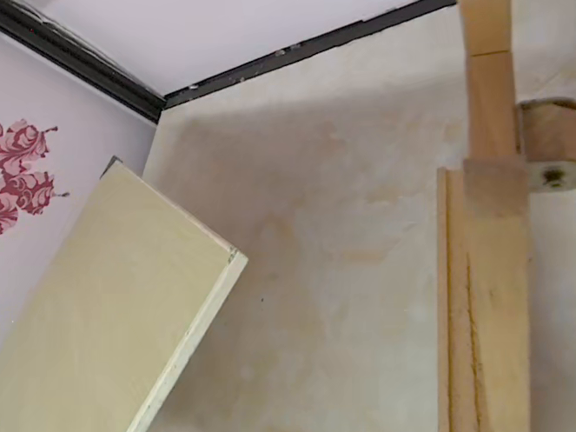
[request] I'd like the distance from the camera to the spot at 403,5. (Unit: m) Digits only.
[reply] 0.615
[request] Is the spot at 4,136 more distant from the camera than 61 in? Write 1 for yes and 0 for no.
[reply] 0
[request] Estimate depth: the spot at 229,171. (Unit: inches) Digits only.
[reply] 27.0
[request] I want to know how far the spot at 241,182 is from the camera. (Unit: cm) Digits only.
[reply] 66.6
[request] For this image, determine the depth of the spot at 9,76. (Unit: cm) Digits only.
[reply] 75.1
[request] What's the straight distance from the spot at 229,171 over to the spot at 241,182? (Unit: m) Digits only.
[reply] 0.029
